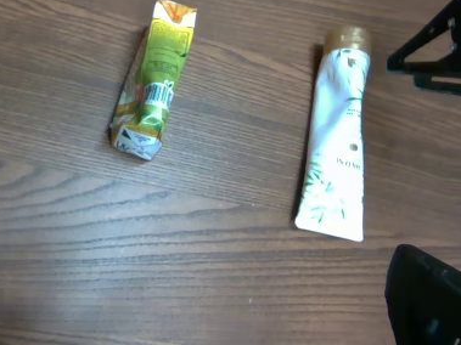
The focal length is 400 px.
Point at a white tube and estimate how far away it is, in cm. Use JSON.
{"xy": [330, 215], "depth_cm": 37.0}
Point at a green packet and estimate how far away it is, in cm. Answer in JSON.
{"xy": [140, 118], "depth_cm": 31.2}
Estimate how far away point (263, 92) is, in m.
0.411
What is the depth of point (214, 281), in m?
0.341
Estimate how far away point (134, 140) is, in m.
0.321
